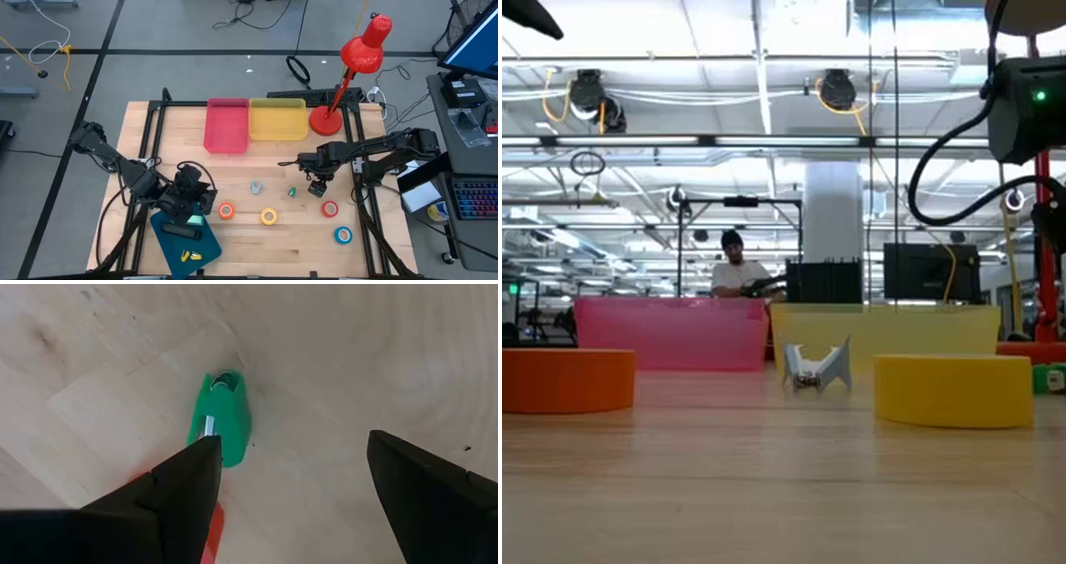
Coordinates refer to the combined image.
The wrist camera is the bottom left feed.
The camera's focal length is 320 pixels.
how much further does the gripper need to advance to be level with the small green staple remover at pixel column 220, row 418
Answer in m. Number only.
0.016
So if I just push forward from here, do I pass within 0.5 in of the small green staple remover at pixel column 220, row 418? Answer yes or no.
no
